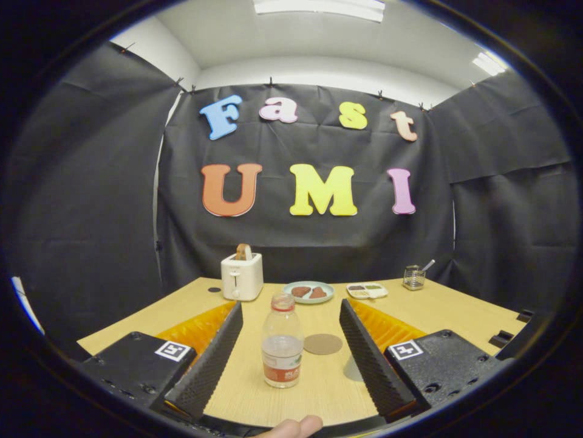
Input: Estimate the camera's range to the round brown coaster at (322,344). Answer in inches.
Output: Approximately 15 in.
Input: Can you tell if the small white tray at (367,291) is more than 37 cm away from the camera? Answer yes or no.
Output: Yes.
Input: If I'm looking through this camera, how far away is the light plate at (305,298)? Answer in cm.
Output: Approximately 66 cm.
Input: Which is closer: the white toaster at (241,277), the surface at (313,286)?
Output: The white toaster at (241,277).
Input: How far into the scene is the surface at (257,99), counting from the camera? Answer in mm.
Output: Approximately 993 mm.
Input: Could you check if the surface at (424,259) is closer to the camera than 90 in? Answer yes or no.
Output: Yes.
